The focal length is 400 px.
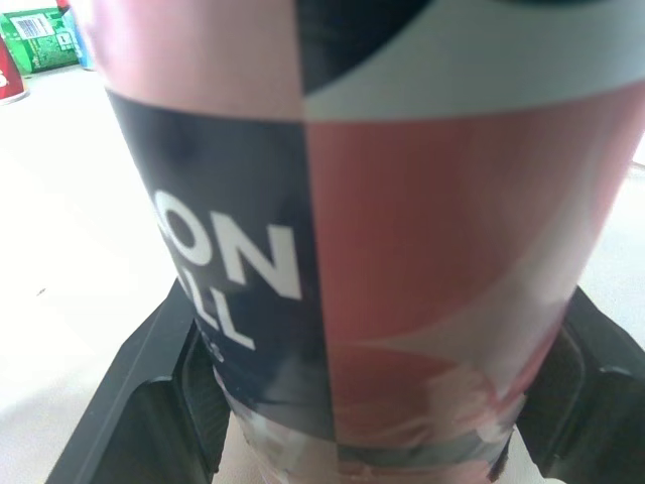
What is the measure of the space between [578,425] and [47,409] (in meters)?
0.122

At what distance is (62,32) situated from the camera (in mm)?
470

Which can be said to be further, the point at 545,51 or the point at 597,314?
the point at 597,314

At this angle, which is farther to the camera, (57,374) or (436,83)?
(57,374)

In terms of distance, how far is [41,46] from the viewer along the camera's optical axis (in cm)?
46.6

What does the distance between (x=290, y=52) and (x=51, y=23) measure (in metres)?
0.579

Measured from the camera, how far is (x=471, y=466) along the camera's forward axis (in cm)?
6.4

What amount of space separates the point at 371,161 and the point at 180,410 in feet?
0.155

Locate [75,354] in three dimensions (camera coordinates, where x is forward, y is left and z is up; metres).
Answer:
(0.120, 0.075, -0.035)

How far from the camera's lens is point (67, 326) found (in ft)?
0.426

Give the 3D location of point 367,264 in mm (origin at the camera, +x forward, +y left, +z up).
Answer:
(47, -5, -3)

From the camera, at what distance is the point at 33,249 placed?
169mm

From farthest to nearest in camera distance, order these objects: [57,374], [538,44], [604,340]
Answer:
1. [57,374]
2. [604,340]
3. [538,44]

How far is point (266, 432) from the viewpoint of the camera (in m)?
0.062

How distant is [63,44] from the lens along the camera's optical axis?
47.5 cm

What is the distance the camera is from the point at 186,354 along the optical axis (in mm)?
61

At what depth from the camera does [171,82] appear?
0.042 meters

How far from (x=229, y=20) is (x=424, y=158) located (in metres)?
0.022

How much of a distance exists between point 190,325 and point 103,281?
0.339ft

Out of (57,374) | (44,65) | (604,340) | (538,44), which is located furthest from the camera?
(44,65)

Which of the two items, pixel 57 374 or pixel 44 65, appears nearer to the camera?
pixel 57 374

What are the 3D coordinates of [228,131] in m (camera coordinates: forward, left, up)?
(0.042, 0.010, 0.011)

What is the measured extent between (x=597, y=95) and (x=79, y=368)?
0.136m
